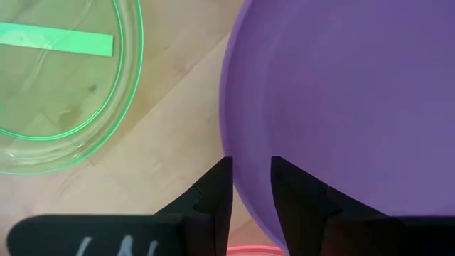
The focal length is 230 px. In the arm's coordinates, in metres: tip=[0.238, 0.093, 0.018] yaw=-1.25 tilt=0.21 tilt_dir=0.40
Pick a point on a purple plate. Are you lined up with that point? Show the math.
Purple plate: at (337, 102)
Spot straight below the gripper: (248, 158)
Error right in the image ≈ 0.050 m
Error up in the image ≈ 0.031 m
Image right, in the arm's axes = (cos(yaw), sin(yaw)) = (cos(-1.25), sin(-1.25)) = (0.315, -0.949)
Image up, in the arm's axes = (-sin(yaw), cos(yaw)) = (0.949, 0.315)
Move = error right × image right + error up × image up = 0.050 × (0.315, -0.949) + 0.031 × (0.949, 0.315) = (0.045, -0.038) m
Target = tip + move = (0.238, 0.093) + (0.045, -0.038) = (0.283, 0.055) m
Distance to move = √(0.045² + (-0.038)²) = 0.059 m
Lined up (within 0.02 m)? 0.059 ≥ 0.02, so no
